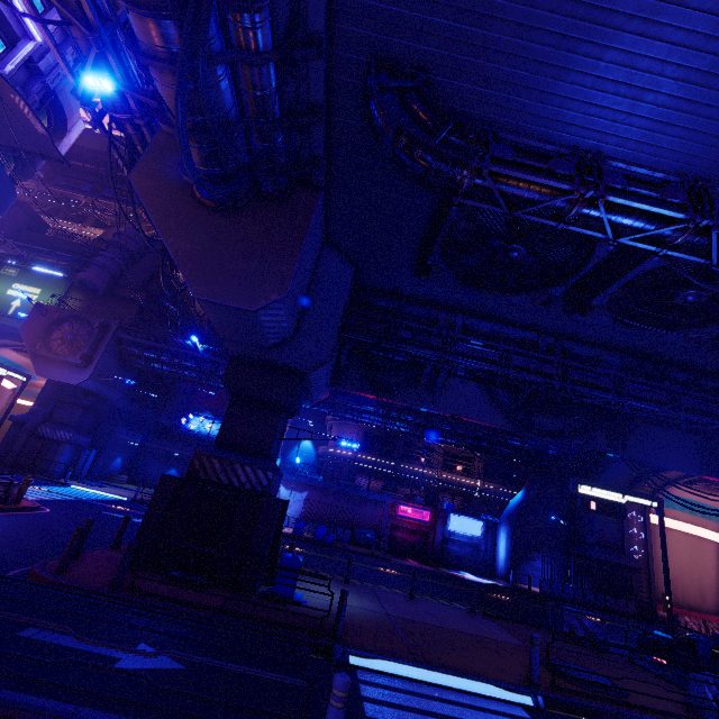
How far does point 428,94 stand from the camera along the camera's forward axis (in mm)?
8039

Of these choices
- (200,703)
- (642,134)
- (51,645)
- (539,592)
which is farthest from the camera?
(539,592)

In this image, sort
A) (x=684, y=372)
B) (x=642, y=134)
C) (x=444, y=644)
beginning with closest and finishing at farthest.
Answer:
(x=642, y=134) → (x=444, y=644) → (x=684, y=372)

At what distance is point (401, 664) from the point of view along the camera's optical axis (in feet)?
27.5

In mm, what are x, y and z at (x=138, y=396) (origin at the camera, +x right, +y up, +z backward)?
(-23450, -3878, -38188)

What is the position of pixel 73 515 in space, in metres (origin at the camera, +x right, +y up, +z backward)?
(-13.79, -7.51, -17.34)

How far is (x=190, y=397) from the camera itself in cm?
4975

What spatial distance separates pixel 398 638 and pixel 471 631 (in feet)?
13.4

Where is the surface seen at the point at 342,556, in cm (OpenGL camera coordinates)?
(-119, -1346, -2455)

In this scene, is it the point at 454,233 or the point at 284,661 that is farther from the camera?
the point at 454,233

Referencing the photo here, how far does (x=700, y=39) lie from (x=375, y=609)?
55.7ft

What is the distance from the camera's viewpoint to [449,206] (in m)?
10.5

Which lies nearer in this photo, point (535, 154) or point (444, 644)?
point (535, 154)

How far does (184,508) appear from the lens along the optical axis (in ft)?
38.1

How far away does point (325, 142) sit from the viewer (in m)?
10.5

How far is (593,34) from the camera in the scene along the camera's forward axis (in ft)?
23.8

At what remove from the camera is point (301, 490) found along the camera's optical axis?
115ft

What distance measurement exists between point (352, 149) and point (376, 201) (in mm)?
1982

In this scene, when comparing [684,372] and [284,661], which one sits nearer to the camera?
[284,661]

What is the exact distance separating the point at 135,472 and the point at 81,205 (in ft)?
160

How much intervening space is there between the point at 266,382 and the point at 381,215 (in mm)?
7540

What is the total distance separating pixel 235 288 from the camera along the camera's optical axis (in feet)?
33.4

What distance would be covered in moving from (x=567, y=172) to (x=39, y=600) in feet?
47.6
